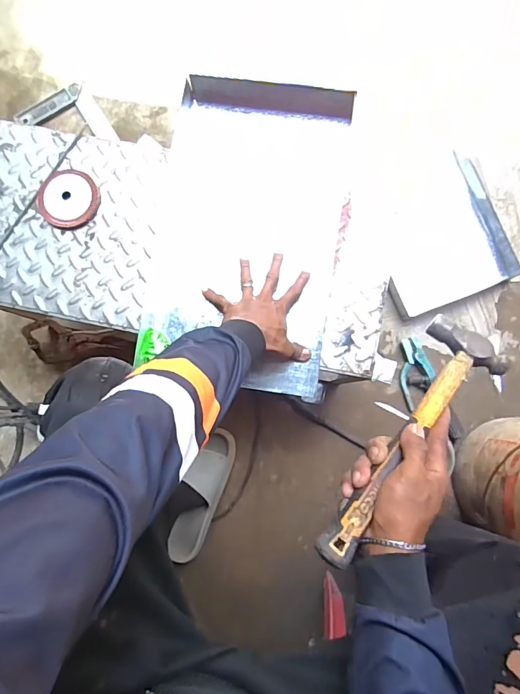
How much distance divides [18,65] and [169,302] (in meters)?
0.882

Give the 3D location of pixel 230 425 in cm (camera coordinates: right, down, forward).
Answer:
(-6.4, 16.9, 87.3)

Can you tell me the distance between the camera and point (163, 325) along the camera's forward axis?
62.4 centimetres

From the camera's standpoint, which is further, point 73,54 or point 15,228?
point 73,54

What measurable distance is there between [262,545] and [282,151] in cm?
77.0

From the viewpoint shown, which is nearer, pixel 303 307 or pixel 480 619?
pixel 480 619

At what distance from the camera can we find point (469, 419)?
871 mm

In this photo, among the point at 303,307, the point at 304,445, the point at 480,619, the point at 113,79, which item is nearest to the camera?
the point at 480,619

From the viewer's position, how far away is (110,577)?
0.233 meters

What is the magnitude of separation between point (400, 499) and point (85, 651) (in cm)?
29.5

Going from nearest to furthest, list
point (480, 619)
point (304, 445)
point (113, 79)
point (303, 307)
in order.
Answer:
1. point (480, 619)
2. point (303, 307)
3. point (304, 445)
4. point (113, 79)

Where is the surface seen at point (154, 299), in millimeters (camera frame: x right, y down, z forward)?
(-164, -74, 629)

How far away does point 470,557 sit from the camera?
1.461ft

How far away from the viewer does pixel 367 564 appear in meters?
0.371

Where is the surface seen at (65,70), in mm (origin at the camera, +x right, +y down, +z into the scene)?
(-484, -688, 1012)

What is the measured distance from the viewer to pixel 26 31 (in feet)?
3.395

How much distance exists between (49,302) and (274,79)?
2.450 ft

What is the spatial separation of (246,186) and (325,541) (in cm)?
52.1

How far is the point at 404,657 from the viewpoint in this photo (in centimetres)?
32.4

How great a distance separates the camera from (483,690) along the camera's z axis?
349 millimetres

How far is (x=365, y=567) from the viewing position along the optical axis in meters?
0.372

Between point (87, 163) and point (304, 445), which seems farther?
point (304, 445)

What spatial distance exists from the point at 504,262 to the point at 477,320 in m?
0.144
